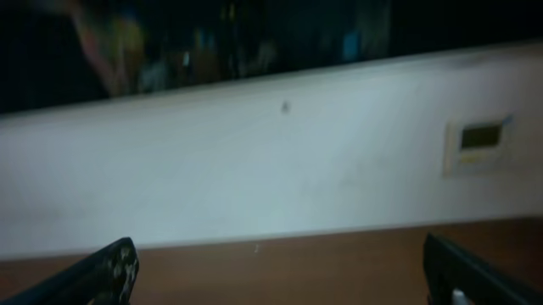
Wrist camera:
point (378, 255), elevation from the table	0.0 inches
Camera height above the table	17.8 inches
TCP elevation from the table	15.3 inches
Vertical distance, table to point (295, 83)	14.8 inches
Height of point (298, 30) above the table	18.9 inches
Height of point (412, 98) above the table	12.5 inches
